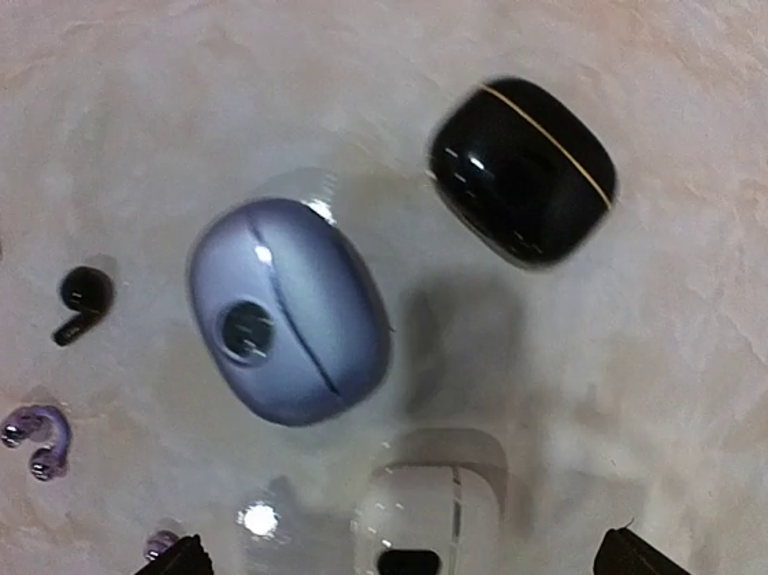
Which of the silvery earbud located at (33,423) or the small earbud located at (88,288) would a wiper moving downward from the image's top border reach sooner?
the small earbud
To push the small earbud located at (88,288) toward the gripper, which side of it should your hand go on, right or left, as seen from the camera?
left
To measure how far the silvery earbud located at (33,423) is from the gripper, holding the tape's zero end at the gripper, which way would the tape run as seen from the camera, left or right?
left
